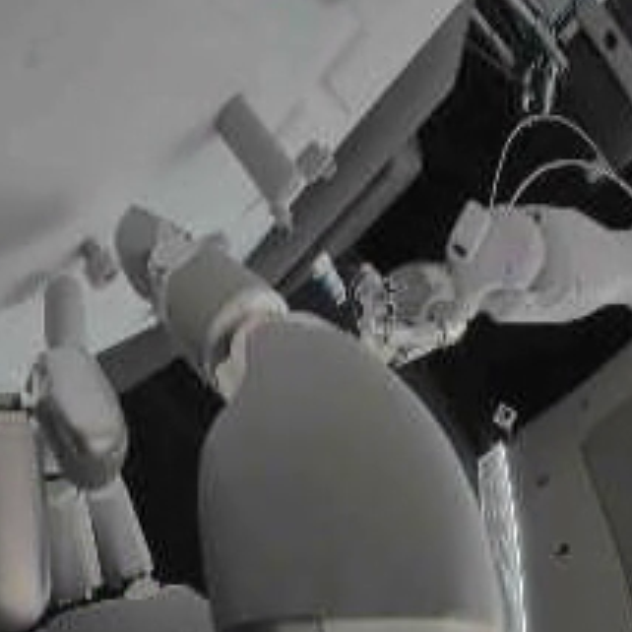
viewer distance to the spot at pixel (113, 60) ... 90 mm.
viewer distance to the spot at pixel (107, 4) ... 76 mm.
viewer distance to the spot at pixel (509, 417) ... 3403 mm.
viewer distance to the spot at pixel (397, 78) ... 374 mm.
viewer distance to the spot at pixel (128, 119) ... 114 mm.
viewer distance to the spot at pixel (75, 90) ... 85 mm.
